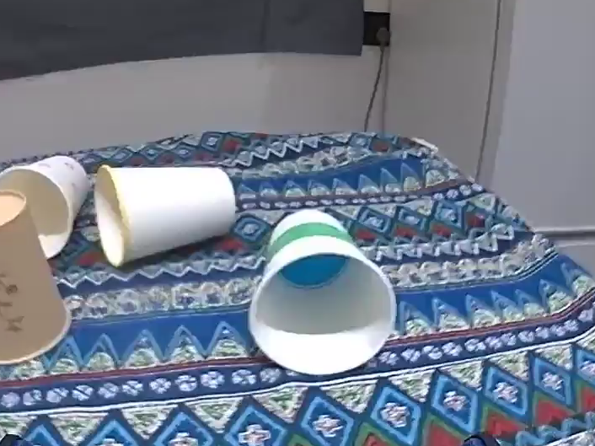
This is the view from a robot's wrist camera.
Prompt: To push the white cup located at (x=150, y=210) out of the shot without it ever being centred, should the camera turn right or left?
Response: Right.

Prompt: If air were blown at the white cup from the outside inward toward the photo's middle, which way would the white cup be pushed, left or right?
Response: Right.

